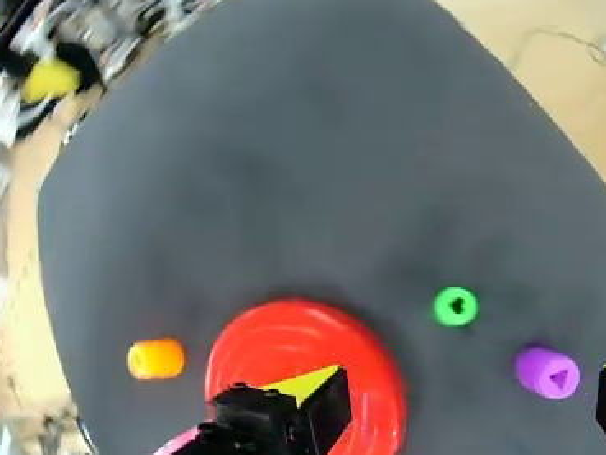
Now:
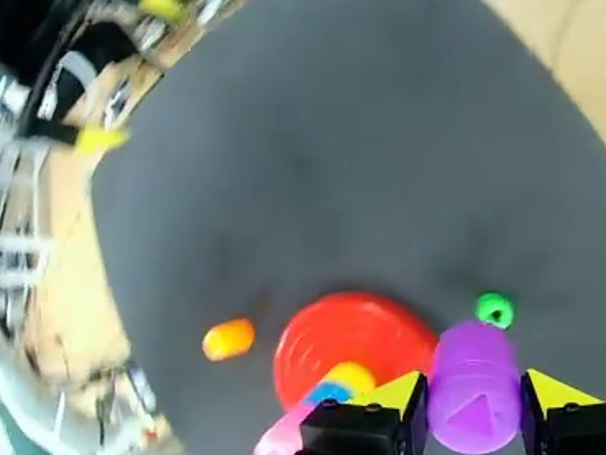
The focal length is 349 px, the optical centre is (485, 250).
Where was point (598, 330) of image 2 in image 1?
[577, 328]
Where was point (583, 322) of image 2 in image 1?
[560, 319]
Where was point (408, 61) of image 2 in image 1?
[359, 60]
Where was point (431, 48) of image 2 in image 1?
[383, 48]
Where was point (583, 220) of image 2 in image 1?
[547, 208]
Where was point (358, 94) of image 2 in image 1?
[308, 92]
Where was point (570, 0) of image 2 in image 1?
[517, 38]
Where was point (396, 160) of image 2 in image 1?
[344, 153]
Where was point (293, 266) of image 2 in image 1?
[231, 271]
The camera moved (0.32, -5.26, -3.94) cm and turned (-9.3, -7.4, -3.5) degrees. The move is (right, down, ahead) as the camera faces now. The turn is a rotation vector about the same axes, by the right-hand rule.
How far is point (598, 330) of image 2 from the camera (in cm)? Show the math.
Match in image 1: (577, 328)
Lens distortion: too large to triangulate
Depth ≈ 32.6 cm
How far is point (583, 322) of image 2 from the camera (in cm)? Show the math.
Match in image 1: (560, 319)
Lens distortion: small
Without the rotation = (560, 319) rotated by (9.3, 7.4, 3.5) degrees = (604, 269)
Disparity in y = 269 - 322 = -53 px
Pixels from centre = 269 - 250 = 19 px
Depth = (focal length * move down - pixels from centre * move ahead) / disparity = (349 * (-5.26) - 19 * (-3.94)) / (-53) = (-1835.74 - (-74.86)) / (-53) = -1760.88 / (-53) = 33.2 cm
